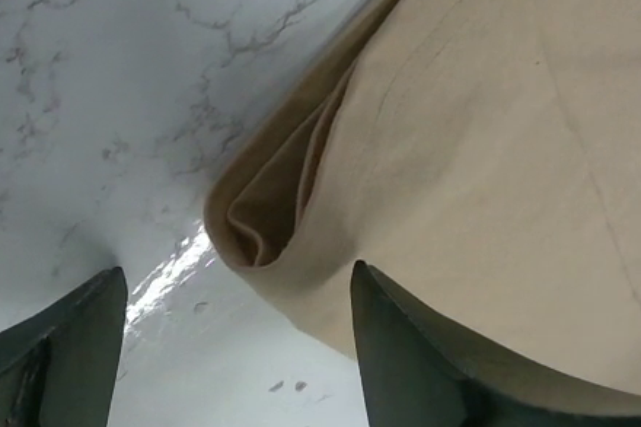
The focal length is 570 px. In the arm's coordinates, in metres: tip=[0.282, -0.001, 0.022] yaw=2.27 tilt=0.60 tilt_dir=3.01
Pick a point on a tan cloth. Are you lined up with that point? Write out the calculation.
Tan cloth: pixel (490, 142)
Going straight down, the gripper lands at: (230, 276)
Offset right in the image ~ 0.104 m
Offset up in the image ~ 0.016 m
Image right, in the arm's axes = (cos(yaw), sin(yaw)) = (cos(2.27), sin(2.27)) = (-0.644, 0.765)
Image up, in the arm's axes = (-sin(yaw), cos(yaw)) = (-0.765, -0.644)
Move = offset right * image right + offset up * image up = 0.104 * (-0.644, 0.765) + 0.016 * (-0.765, -0.644) = (-0.079, 0.069) m
Target = tip + move = (0.282, -0.001) + (-0.079, 0.069) = (0.203, 0.068) m
Distance to move = sqrt((-0.079)**2 + 0.069**2) = 0.105 m
Lined up (within 0.02 m)? 0.105 >= 0.02, so no
